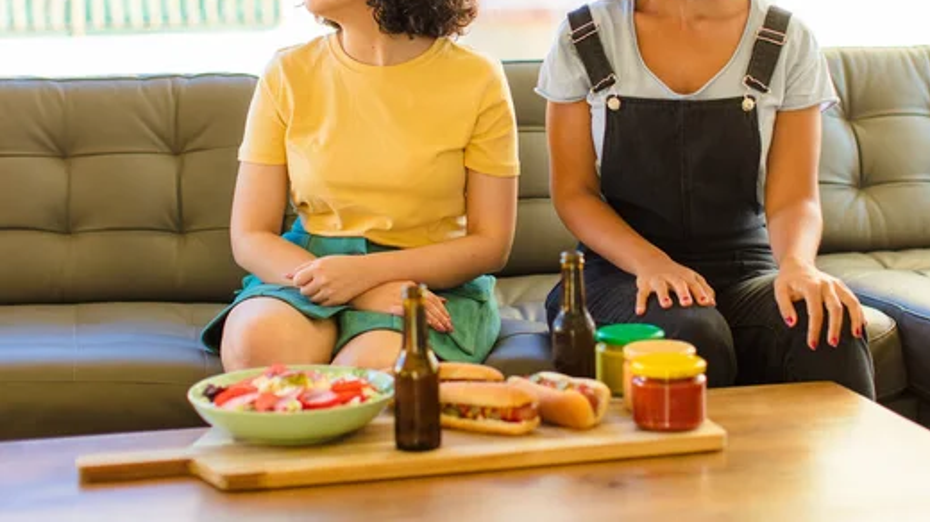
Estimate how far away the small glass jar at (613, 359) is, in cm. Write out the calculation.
Opposite edges: (622, 323), (622, 395)
Real size ≈ 9.3 cm
Size in the image = 395 − 323 = 72 px
Focal length ≈ 1380 px
Distance = focal length × real size / size in the image = 1380 × 9.3 / 72 = 178.3 cm
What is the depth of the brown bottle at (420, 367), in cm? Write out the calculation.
Opposite edges: (411, 284), (418, 451)
Real size ≈ 18.4 cm
Size in the image = √((418 − 411)² + (451 − 284)²) = 167 px
Distance = focal length × real size / size in the image = 1380 × 18.4 / 167 = 152.0 cm
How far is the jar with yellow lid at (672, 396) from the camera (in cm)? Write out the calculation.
Opposite edges: (669, 352), (669, 432)
Real size ≈ 9.2 cm
Size in the image = 432 − 352 = 80 px
Distance = focal length × real size / size in the image = 1380 × 9.2 / 80 = 158.7 cm
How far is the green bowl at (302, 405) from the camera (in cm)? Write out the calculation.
Opposite edges: (187, 397), (393, 397)
Real size ≈ 23.0 cm
Size in the image = 393 − 187 = 206 px
Distance = focal length × real size / size in the image = 1380 × 23.0 / 206 = 154.1 cm
